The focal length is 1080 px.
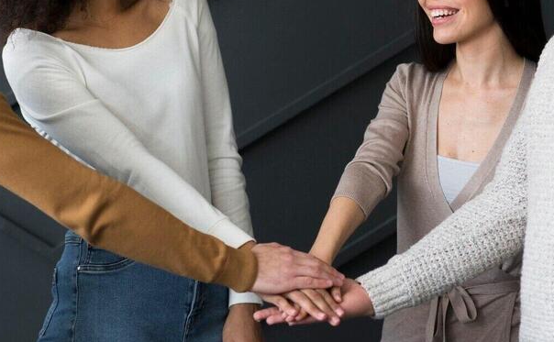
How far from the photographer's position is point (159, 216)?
153cm

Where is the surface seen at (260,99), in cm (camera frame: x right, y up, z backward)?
(-4, 16, -247)

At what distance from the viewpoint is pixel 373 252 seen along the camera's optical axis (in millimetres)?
2534

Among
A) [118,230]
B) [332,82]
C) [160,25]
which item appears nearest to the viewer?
[118,230]

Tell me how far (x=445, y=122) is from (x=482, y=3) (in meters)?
0.22

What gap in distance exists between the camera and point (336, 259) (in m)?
2.51

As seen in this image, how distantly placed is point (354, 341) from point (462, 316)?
81 centimetres

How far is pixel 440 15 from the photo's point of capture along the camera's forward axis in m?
1.87

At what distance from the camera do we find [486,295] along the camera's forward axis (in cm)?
179

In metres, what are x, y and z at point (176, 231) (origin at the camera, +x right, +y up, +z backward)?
(-0.14, -0.09, -1.54)

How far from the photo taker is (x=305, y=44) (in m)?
2.47

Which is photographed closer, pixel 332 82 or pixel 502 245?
pixel 502 245

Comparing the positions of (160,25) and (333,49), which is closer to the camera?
(160,25)

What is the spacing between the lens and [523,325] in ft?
4.73

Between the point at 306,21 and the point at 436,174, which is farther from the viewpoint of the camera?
the point at 306,21

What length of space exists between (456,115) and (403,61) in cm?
64

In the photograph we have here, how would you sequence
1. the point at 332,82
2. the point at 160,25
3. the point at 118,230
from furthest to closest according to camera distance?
the point at 332,82
the point at 160,25
the point at 118,230

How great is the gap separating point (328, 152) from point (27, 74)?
38.8 inches

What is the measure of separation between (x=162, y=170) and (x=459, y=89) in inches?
22.4

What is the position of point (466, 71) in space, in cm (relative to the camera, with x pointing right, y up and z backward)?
(34, 18, -190)

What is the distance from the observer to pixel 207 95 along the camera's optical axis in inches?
72.5

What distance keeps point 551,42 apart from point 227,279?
588mm

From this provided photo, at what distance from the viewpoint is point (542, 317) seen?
137 cm
